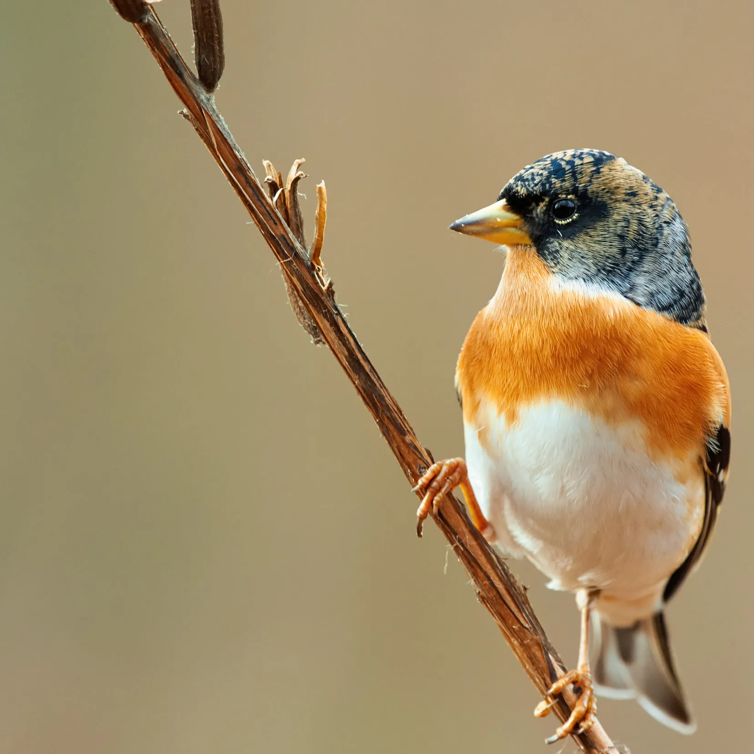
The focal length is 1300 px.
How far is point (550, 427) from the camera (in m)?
0.271
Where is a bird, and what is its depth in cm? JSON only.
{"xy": [595, 416], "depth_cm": 27.0}
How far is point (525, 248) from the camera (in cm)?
27.8
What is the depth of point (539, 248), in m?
0.276
